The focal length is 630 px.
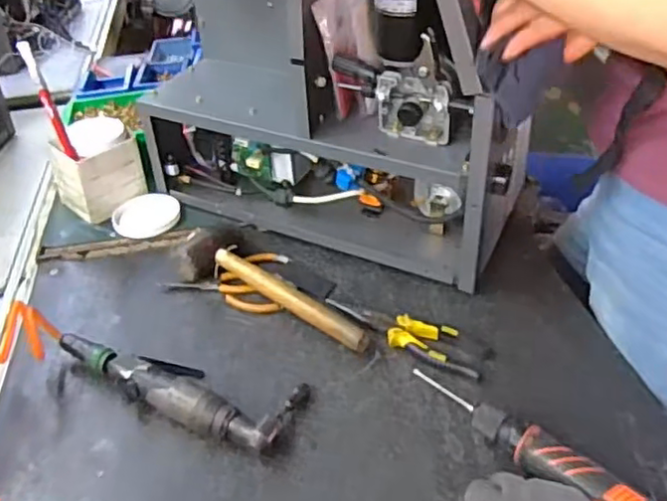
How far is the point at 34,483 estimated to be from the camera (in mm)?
654

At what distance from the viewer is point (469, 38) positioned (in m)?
0.618

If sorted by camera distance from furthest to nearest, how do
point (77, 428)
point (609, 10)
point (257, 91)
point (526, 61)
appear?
point (257, 91), point (77, 428), point (526, 61), point (609, 10)

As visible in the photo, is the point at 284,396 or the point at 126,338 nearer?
the point at 284,396

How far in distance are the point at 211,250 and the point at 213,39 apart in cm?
34.1

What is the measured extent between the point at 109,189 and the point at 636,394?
0.748 m

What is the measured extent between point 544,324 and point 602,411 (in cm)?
11.7

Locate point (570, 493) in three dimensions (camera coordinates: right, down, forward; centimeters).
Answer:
(20.1, 20.4, 57.4)

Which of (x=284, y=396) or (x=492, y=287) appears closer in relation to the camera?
(x=284, y=396)

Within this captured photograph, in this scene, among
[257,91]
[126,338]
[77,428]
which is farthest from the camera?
[257,91]

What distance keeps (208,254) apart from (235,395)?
212 millimetres

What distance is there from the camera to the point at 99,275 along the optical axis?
88.6 centimetres

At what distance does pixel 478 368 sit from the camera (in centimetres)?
72.9

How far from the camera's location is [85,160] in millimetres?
896

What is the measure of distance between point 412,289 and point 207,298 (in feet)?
0.881

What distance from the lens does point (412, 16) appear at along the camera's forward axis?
2.275ft

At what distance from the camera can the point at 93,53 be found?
62.01 inches

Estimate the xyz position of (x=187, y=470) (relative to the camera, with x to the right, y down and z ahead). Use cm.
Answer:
(-14.7, 21.7, 65.1)

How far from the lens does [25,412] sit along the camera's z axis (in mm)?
719

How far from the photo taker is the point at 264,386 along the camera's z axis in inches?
28.43

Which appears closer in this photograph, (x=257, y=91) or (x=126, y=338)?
(x=126, y=338)

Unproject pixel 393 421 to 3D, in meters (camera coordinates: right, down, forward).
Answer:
(0.062, 0.177, 0.690)

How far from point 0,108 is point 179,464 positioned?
0.892m
